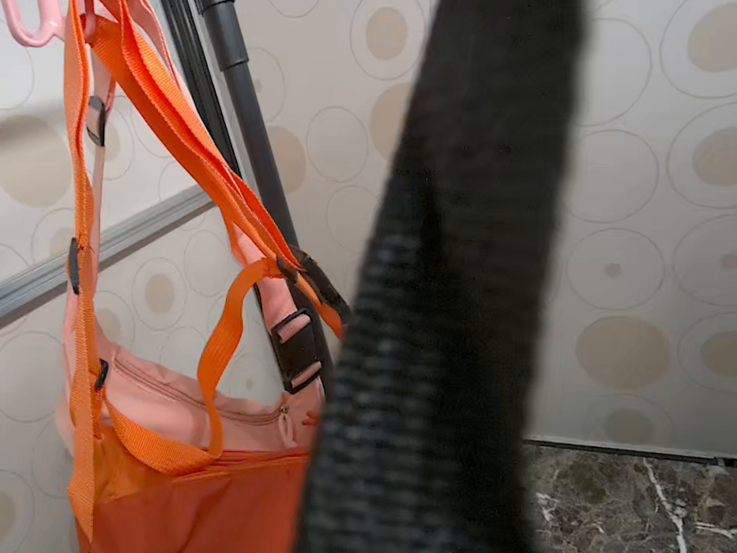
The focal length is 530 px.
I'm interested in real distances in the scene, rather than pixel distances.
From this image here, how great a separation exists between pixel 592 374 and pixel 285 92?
1.910 ft

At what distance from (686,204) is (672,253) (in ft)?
0.185

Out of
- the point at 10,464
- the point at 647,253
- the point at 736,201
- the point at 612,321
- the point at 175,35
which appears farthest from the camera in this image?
the point at 175,35

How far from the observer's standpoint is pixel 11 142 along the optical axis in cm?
58.0

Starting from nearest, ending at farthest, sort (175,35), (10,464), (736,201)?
1. (10,464)
2. (736,201)
3. (175,35)

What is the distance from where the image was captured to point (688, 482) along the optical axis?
66.8 cm

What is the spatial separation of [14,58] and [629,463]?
0.888m

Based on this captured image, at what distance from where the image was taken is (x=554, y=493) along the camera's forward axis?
691 mm

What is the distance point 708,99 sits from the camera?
624mm

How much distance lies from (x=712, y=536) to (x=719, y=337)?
0.729ft

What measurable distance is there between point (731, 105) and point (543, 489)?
0.443m

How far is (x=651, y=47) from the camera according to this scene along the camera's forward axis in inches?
24.53

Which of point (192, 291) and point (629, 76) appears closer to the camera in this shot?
point (629, 76)

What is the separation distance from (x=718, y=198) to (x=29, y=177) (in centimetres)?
79.0

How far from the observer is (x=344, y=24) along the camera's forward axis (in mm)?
736

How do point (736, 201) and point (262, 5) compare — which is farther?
point (262, 5)

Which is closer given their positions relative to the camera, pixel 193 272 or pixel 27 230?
pixel 27 230

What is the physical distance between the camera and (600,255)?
2.390 ft

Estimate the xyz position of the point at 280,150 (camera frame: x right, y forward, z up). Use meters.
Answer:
(-0.149, 0.854, 0.188)

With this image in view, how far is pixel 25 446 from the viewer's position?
1.883 ft

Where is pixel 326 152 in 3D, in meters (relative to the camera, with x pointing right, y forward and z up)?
(-0.071, 0.823, 0.175)

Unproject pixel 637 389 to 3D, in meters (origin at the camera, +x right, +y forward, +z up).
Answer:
(0.349, 0.777, -0.144)

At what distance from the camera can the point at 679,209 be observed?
674mm
